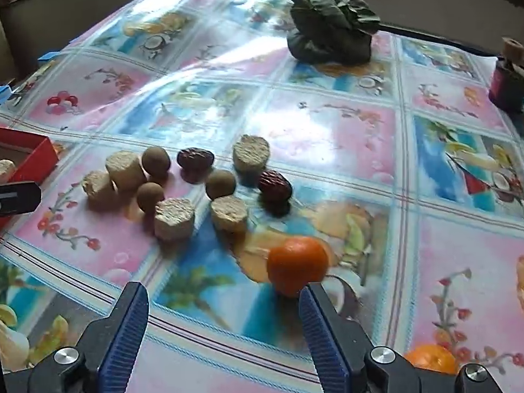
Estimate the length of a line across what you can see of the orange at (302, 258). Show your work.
Real span ≈ 3.7 cm
Edges: (268, 280), (325, 244)
Span in the image = √((325 − 268)² + (280 − 244)²) = 67 px
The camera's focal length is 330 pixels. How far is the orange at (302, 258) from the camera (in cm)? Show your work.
Depth = focal length × real span / span in the image = 330 × 3.7 / 67 = 18.2 cm
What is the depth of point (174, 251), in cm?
21.8
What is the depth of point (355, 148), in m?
0.270
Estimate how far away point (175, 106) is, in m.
0.350
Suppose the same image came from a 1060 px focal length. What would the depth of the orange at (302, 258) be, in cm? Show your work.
Depth = focal length × real span / span in the image = 1060 × 3.7 / 67 = 58.5 cm
